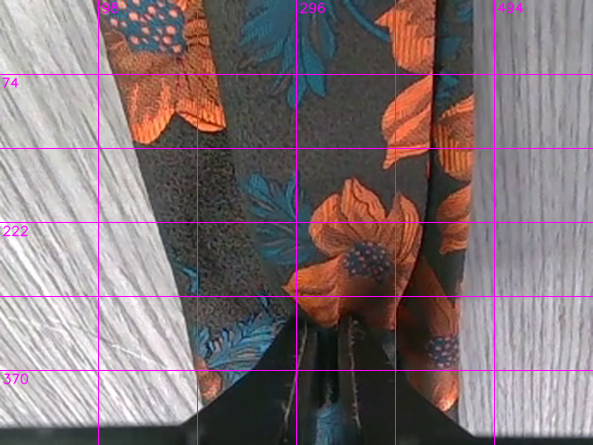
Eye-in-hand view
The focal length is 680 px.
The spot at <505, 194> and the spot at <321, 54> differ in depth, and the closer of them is the spot at <321, 54>.
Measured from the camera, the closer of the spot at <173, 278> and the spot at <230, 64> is the spot at <230, 64>.
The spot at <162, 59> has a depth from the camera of 11 cm.
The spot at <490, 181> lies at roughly 13 cm from the camera.
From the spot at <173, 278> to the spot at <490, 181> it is 7 cm.
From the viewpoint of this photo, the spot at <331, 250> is 12 cm away.
